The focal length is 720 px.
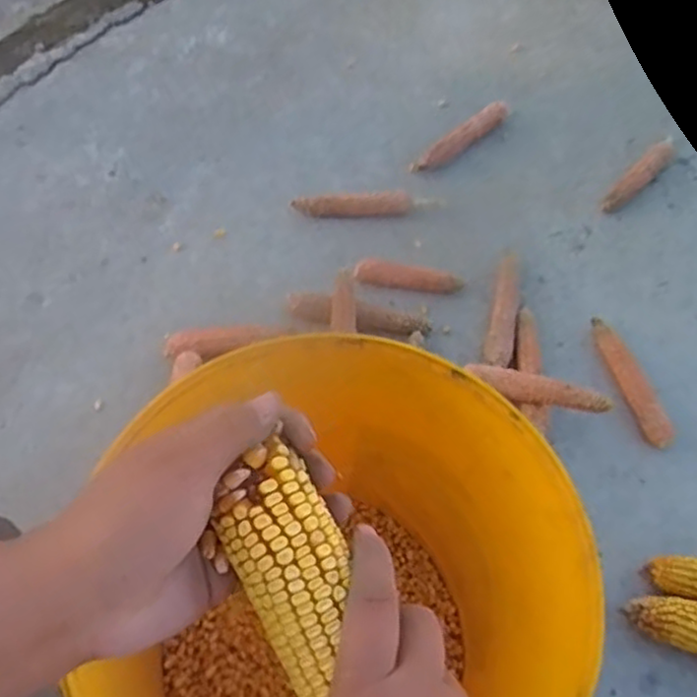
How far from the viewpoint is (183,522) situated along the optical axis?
27.4 centimetres

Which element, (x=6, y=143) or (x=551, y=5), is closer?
(x=6, y=143)

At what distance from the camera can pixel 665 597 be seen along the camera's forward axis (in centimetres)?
71.6

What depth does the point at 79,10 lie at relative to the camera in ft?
3.62

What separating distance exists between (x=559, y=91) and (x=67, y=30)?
2.494 ft

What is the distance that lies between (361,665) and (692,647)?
1.847 feet

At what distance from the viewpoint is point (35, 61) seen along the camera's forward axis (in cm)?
103.5

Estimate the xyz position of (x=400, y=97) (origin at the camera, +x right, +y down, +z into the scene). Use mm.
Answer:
(78, -380, 1092)

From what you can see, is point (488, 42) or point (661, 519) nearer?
point (661, 519)

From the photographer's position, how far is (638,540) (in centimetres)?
76.8

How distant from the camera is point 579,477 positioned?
805 millimetres

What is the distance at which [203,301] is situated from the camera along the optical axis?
2.838 ft

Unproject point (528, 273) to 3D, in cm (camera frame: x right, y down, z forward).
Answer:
(23.7, -9.9, 94.9)

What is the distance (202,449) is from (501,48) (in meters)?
1.08

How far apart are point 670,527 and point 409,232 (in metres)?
0.47

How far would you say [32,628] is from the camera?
0.824ft

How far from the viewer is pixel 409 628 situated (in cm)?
28.9

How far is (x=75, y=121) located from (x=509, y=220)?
2.008ft

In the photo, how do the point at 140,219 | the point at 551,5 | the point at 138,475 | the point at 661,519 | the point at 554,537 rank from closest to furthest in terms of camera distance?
1. the point at 138,475
2. the point at 554,537
3. the point at 661,519
4. the point at 140,219
5. the point at 551,5

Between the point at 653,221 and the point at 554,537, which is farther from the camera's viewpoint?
the point at 653,221

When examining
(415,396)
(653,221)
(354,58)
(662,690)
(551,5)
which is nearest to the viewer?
(415,396)

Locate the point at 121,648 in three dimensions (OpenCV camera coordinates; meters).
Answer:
(-0.086, 0.113, 0.272)

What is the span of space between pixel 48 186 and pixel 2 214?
6.9cm
